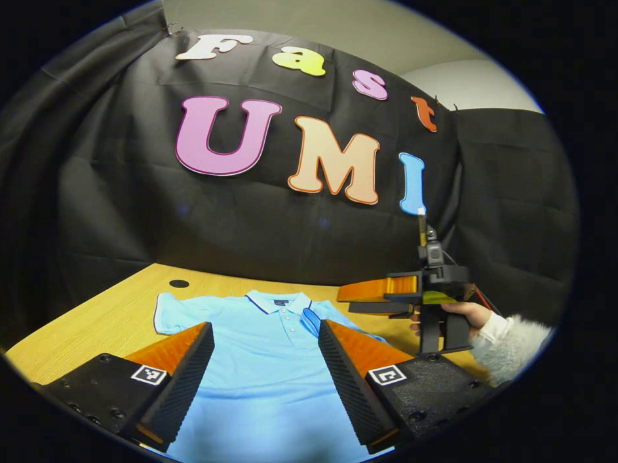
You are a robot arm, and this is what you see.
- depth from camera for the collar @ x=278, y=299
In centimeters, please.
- About 49.9 cm.
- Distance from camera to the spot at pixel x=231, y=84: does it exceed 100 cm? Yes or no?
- No.
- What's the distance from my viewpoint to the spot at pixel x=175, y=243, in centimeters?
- About 53.8 cm.
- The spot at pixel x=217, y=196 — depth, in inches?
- About 22.1 in.
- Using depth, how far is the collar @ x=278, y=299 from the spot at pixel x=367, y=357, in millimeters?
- About 440 mm.
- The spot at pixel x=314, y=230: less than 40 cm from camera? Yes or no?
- No.
